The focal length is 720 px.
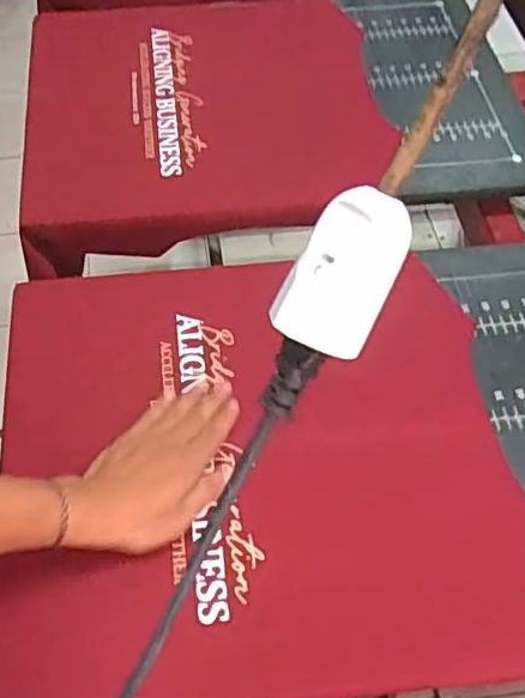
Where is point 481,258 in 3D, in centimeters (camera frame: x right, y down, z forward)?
(22.4, -9.4, 75.7)

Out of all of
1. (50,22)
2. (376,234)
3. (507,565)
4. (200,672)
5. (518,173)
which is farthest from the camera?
(50,22)

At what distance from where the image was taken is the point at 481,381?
26.53 inches

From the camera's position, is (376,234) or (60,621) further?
(60,621)

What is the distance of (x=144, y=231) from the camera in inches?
32.50

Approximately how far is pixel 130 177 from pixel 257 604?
0.512 m

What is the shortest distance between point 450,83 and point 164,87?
0.718 m

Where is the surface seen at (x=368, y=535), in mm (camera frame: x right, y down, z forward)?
(86, 153, 596)

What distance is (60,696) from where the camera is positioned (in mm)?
510

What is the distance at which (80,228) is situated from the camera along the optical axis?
776 millimetres

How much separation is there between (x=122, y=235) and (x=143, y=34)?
0.408 m

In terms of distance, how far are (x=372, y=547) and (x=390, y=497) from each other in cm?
5.2

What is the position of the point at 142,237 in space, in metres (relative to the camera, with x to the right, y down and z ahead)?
(-0.142, -0.131, 0.836)

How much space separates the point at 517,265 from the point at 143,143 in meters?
0.460

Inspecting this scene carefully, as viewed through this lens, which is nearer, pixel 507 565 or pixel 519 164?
pixel 507 565

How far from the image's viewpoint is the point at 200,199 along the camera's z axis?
814 millimetres

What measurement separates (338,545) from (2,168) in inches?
79.88

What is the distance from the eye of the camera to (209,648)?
52.2 centimetres

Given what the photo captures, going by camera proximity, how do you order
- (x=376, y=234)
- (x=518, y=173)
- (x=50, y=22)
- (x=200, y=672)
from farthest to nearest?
(x=50, y=22), (x=518, y=173), (x=200, y=672), (x=376, y=234)

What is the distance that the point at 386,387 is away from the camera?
2.289 feet

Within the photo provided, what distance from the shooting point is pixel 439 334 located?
27.97 inches

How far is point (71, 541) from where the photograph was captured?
51.0cm

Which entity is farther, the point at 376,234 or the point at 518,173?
the point at 518,173
